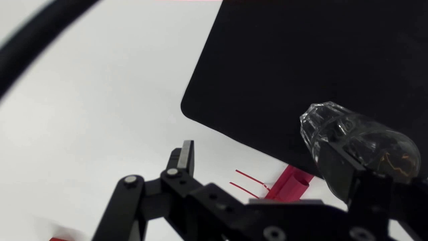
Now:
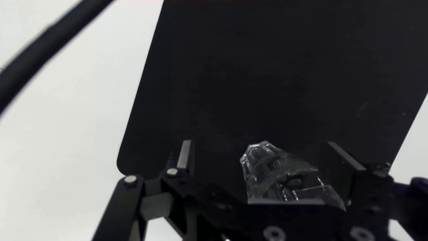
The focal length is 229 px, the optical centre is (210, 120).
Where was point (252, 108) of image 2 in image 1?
[324, 66]
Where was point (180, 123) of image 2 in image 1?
[246, 75]
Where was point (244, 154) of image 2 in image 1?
[305, 113]
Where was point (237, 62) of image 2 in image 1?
[318, 14]
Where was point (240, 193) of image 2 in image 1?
[293, 150]
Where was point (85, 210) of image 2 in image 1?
[149, 146]
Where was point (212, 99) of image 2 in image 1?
[283, 53]
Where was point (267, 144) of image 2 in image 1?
[333, 104]
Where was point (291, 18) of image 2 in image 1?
out of view
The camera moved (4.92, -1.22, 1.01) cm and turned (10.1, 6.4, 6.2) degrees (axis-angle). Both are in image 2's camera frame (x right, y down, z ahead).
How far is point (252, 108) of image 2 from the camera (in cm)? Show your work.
Same point in image 1: (324, 66)
Lens distortion: small
Corrected for the turn = (324, 66) rotated by (-10.1, -6.4, -6.2) degrees = (287, 99)
Disparity in x = 287 - 252 = 35 px
Pixels from centre = 287 - 210 = 77 px
Depth = (focal length * move right - pixels from centre * move ahead) / disparity = (229 * 4.92 - 77 * 1.01) / 35 = (1126.68 - 77.77) / 35 = 1048.91 / 35 = 30.0 cm
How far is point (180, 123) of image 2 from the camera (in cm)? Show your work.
Same point in image 1: (246, 75)
Lens distortion: small
Corrected for the turn = (246, 75) rotated by (-10.1, -6.4, -6.2) degrees = (217, 114)
Disparity in x = 217 - 180 = 37 px
Pixels from centre = 217 - 210 = 7 px
Depth = (focal length * move right - pixels from centre * move ahead) / disparity = (229 * 4.92 - 7 * 1.01) / 37 = (1126.68 - 7.07) / 37 = 1119.61 / 37 = 30.3 cm
